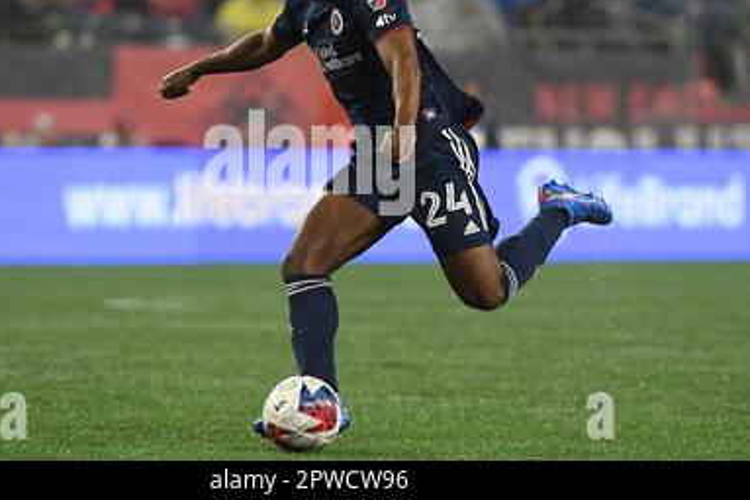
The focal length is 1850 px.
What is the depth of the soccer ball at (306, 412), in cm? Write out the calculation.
Opposite edges: (258, 420), (343, 420)
Real size ≈ 32.8 cm
Size in the image = 343 − 258 = 85 px
Depth = focal length × real size ÷ size in the image = 1850 × 32.8 ÷ 85 = 713.9 cm
